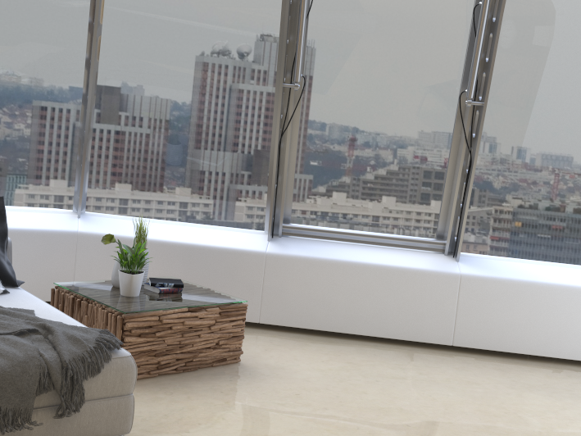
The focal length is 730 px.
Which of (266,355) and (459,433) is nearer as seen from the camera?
(459,433)

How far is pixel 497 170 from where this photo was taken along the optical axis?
5956mm

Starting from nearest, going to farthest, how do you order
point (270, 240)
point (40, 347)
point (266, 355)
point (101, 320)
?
point (40, 347) < point (101, 320) < point (266, 355) < point (270, 240)

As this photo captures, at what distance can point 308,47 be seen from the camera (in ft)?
18.8

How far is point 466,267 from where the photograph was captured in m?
5.84

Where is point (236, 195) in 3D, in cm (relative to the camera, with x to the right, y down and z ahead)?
(-46, -19, 621)

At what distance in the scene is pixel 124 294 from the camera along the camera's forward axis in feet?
15.1

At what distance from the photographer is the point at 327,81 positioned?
5.80 m

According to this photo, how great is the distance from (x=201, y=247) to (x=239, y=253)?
314 millimetres

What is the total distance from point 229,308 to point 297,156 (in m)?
1.76

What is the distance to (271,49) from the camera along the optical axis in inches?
226

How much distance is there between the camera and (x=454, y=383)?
4960 millimetres

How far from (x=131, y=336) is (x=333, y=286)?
2002mm

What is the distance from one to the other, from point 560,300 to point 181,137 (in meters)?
3.31

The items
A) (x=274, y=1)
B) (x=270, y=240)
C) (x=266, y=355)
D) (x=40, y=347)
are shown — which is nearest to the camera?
(x=40, y=347)

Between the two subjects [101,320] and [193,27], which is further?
[193,27]

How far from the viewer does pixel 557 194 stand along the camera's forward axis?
19.7 ft

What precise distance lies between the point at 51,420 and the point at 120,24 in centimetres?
358

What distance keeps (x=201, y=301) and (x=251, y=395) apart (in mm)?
747

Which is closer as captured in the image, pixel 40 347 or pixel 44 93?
pixel 40 347

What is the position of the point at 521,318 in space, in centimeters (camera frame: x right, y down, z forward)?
(180, 78, 573)

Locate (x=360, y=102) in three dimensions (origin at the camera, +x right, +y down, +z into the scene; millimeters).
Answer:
(560, -934, 5844)

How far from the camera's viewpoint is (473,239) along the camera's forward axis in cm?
619
